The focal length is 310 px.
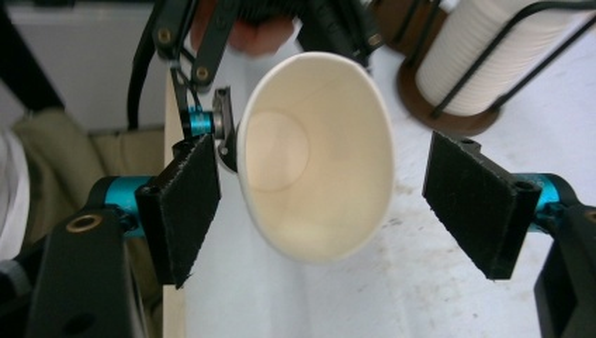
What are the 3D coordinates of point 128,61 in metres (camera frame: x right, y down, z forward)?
(-0.606, -0.385, 1.089)

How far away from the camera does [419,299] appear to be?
21.7cm

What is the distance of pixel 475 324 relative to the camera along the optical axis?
0.697ft

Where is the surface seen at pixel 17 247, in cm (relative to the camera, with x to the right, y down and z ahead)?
(-21.7, 6.1, 23.6)

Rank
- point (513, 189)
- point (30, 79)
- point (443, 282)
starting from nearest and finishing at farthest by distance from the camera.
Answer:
point (513, 189) → point (443, 282) → point (30, 79)

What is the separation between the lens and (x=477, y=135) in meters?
0.293

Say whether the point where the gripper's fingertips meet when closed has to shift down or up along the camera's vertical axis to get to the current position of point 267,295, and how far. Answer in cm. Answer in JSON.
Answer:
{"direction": "down", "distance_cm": 8.0}

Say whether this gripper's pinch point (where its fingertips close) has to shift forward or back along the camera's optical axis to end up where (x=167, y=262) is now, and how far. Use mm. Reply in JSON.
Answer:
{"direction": "back", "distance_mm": 38}

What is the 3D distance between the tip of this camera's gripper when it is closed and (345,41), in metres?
0.090

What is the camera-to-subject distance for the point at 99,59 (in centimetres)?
108.3

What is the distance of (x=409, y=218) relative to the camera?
0.804 feet

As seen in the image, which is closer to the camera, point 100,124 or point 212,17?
point 212,17

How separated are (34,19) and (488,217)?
1.594 metres

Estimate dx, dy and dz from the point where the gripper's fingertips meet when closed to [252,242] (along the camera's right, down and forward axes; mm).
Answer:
(-42, 48, 113)

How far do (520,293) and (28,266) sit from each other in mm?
284

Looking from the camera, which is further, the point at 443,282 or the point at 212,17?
the point at 443,282

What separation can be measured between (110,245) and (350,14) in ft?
0.508

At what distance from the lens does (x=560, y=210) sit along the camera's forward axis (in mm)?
75

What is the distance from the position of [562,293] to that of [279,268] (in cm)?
17.5

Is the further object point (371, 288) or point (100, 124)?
point (100, 124)

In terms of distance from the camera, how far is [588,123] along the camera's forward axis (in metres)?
0.313

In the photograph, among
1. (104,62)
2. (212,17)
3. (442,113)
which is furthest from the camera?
(104,62)

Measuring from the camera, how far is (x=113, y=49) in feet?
3.640

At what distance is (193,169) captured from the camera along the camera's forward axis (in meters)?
0.088

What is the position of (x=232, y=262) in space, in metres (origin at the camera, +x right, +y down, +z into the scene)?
(-0.046, 0.067, 0.218)

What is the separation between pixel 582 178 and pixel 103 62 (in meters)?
1.301

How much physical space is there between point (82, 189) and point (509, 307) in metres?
0.381
